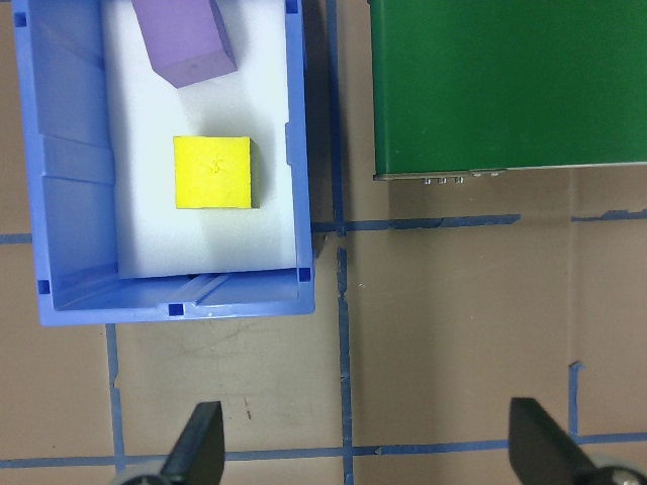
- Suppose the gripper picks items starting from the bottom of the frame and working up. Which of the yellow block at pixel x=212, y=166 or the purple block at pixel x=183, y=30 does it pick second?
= the purple block
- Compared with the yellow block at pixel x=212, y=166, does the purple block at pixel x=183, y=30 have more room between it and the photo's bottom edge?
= yes
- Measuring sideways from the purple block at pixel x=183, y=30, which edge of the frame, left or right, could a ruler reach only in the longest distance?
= right
